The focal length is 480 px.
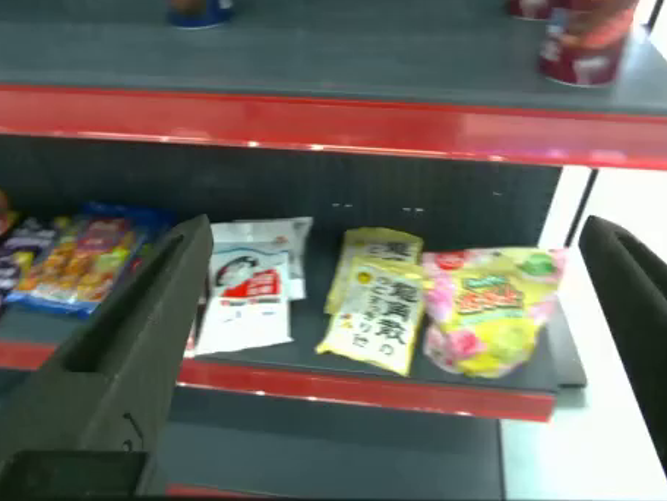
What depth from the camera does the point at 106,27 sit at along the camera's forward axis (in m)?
0.530

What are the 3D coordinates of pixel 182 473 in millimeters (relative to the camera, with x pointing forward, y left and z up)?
(1001, 306, -457)

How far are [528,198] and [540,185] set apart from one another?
2.9 cm

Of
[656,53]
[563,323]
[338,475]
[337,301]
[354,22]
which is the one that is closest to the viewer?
[656,53]

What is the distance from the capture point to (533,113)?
0.360 meters

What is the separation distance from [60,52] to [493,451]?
0.993 metres

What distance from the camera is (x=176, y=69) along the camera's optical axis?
42.9 cm

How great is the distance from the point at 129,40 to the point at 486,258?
45.6cm

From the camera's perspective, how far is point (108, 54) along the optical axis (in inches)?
18.26

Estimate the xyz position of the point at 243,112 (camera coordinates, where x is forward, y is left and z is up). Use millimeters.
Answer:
(395, 72, 112)

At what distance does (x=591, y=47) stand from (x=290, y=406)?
916mm

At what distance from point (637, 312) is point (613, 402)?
1258mm

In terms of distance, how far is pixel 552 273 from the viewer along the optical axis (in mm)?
565

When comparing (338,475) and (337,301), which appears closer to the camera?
(337,301)

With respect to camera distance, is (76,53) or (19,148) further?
(19,148)

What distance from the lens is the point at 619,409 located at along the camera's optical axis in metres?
1.120

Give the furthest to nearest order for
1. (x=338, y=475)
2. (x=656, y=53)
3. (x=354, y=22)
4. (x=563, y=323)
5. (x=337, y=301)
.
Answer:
(x=563, y=323) > (x=338, y=475) > (x=337, y=301) > (x=354, y=22) > (x=656, y=53)

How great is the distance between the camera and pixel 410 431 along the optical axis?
102.2cm

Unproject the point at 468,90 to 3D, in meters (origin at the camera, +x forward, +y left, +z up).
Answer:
(0.374, -0.108, 0.126)

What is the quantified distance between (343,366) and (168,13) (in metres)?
0.490

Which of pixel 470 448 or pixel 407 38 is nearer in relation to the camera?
pixel 407 38

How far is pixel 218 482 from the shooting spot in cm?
98.6

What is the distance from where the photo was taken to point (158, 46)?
0.477 metres
